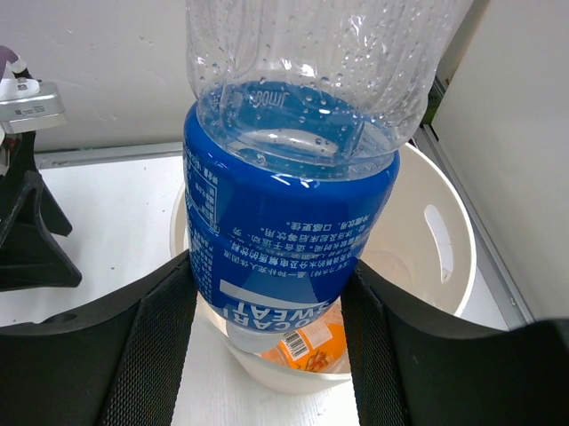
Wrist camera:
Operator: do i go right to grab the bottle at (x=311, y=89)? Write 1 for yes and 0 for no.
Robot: 1
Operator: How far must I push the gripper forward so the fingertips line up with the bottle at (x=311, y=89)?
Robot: 0.7 in from the fingertips.
